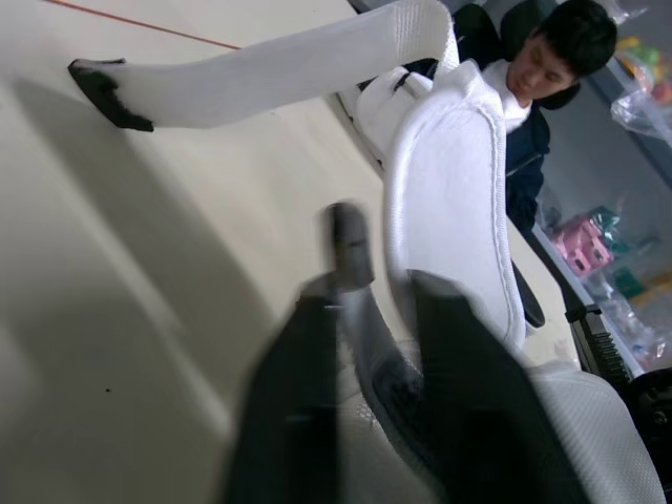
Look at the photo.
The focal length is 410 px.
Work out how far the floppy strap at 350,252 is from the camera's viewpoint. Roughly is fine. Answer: 9 cm.
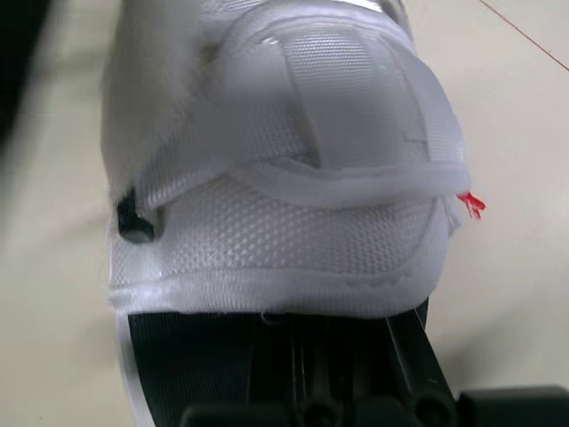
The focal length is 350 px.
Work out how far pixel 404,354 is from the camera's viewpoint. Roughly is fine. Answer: 6 cm.
